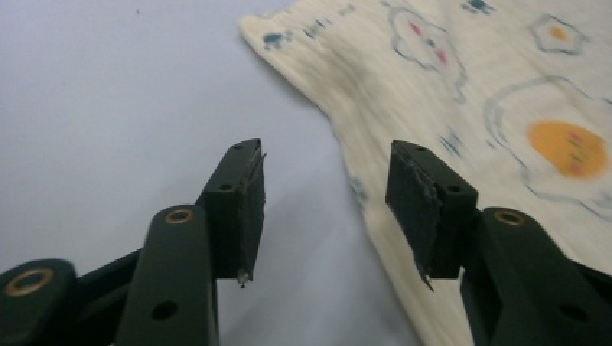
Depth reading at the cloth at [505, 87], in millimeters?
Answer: 169mm
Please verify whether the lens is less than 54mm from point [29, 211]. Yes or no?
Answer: no
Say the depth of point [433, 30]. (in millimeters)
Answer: 186mm
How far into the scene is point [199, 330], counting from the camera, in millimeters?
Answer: 48mm
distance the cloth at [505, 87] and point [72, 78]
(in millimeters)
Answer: 229mm
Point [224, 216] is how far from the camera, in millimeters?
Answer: 78mm
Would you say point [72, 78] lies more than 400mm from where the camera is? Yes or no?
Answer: no
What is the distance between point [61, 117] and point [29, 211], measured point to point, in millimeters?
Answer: 47mm
